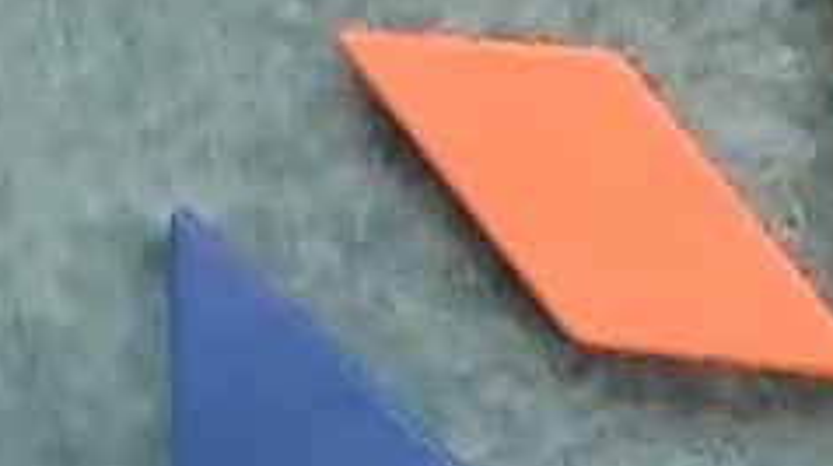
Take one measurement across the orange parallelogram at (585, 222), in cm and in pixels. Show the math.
Real span ≈ 2.4 cm
Edges: (521, 275), (689, 138)
Apparent span = √((689 − 521)² + (275 − 138)²) = 217 px
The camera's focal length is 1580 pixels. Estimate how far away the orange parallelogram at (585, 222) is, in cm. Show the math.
Distance from the camera = focal length × real span ÷ apparent span = 1580 × 2.4 ÷ 217 = 17.5 cm
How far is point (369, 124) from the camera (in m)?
0.197
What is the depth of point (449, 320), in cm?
19.3
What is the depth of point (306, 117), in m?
0.198
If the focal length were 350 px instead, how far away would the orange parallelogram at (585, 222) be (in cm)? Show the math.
Distance from the camera = focal length × real span ÷ apparent span = 350 × 2.4 ÷ 217 = 3.9 cm
